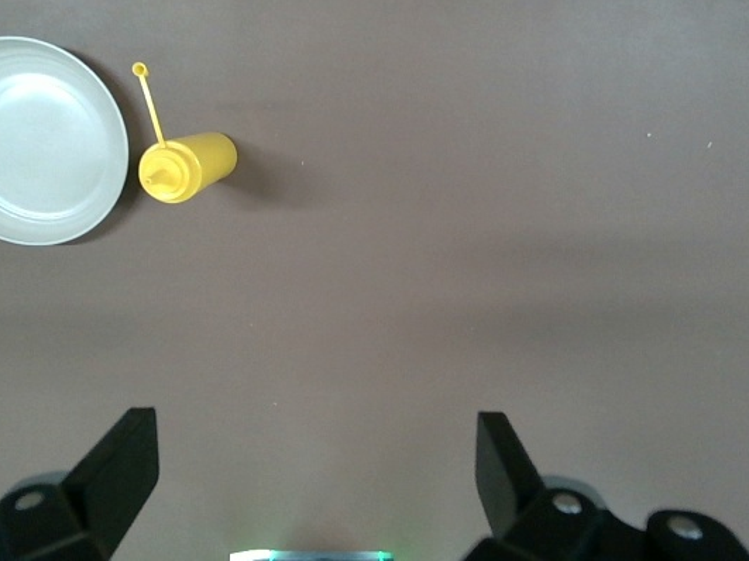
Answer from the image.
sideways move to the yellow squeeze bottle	Left 11.3 cm.
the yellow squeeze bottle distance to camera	41.2 cm.
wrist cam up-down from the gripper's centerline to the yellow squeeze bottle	Up 7.4 cm.
